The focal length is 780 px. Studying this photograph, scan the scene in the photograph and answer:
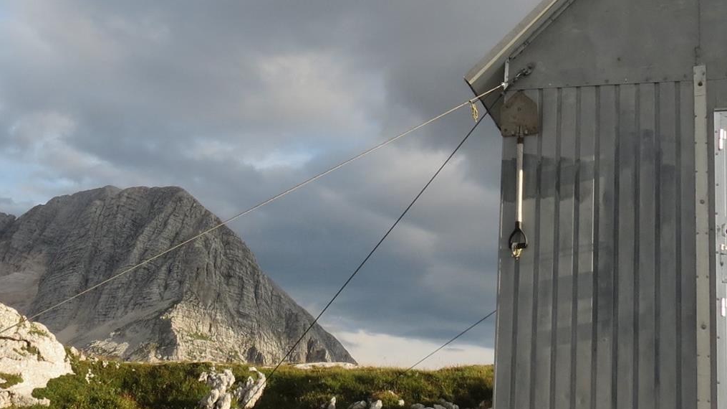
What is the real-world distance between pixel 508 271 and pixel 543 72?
256 cm

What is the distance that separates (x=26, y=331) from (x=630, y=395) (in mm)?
15697

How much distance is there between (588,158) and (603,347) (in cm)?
222

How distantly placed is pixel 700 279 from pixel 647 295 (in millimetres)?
567

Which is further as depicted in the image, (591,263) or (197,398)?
(197,398)

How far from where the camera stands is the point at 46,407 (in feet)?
58.2

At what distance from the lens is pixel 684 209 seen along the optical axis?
31.2ft

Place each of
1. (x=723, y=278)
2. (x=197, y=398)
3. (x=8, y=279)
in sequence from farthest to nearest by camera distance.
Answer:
(x=8, y=279) > (x=197, y=398) > (x=723, y=278)

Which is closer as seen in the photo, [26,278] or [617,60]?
[617,60]

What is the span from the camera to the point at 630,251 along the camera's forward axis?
9.56m

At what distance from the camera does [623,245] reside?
9587 millimetres

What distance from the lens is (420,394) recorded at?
20.2m

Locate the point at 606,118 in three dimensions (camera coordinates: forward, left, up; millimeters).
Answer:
(9922, -2899, 1059)

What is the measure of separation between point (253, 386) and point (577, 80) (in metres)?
13.0

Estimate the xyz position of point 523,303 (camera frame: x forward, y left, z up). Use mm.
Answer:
(9708, -1867, -1163)

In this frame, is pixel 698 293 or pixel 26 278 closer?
pixel 698 293

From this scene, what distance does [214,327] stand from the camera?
40.2 m

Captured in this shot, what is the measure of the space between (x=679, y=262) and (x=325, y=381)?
42.8 feet

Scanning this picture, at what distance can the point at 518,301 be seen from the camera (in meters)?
9.73

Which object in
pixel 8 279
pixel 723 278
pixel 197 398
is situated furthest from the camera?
pixel 8 279

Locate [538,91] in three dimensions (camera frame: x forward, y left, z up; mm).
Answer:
(10188, -2172, 1433)

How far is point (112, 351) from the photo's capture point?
115ft

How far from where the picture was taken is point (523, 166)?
395 inches
